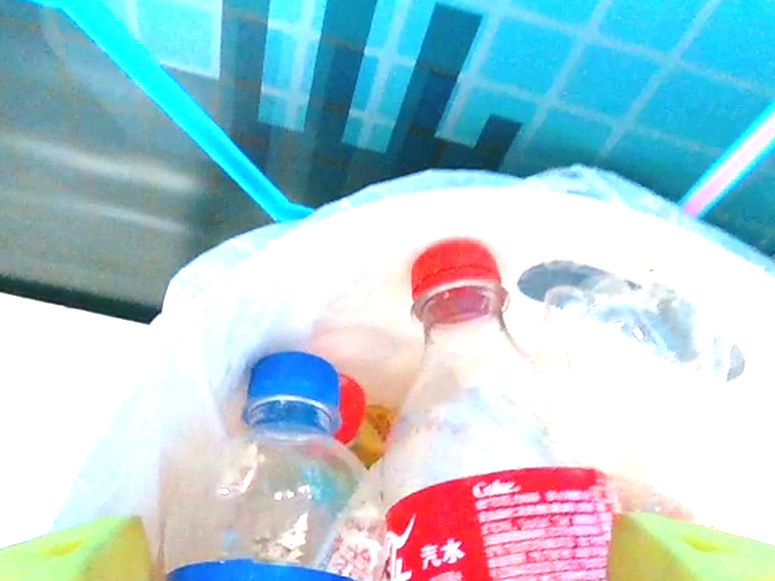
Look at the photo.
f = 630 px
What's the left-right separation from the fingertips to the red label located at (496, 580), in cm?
Something like 2.7 cm to the right.

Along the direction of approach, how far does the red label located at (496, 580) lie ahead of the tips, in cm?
3.1 cm.

